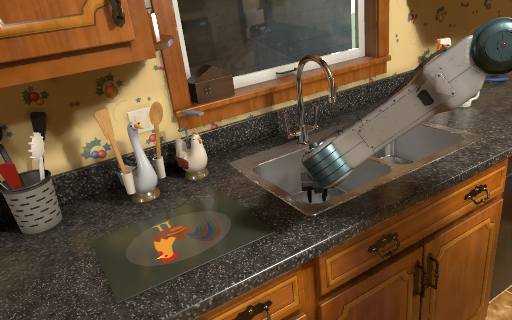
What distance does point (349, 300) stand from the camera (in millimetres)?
1196

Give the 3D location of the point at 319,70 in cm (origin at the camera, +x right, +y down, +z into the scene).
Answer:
(28.8, -40.6, 182.4)

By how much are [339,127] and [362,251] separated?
71.1cm

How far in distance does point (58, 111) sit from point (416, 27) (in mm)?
1704

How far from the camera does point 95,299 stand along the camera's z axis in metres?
0.91

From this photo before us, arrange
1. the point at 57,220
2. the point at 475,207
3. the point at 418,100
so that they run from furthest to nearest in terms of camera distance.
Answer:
the point at 475,207
the point at 57,220
the point at 418,100

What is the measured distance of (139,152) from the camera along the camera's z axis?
1267mm

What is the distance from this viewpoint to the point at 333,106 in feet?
6.13

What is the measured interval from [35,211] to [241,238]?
0.63 meters

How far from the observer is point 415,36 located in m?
2.05

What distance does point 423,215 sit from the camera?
127.2 cm

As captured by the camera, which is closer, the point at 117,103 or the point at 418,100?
the point at 418,100

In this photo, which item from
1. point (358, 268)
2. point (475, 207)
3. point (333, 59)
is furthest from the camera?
point (333, 59)

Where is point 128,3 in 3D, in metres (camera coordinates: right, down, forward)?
(-0.295, -0.362, 0.931)

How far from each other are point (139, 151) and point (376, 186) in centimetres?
74.3

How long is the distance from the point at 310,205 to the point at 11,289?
2.621 feet

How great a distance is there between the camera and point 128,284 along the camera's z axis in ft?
3.07

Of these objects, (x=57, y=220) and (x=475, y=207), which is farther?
(x=475, y=207)

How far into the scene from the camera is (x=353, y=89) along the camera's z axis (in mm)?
1902

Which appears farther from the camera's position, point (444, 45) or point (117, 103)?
point (444, 45)

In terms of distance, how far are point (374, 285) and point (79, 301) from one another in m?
0.84

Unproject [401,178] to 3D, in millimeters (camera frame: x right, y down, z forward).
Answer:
(456, 58, 1261)

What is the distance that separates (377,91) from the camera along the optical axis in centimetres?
199.0
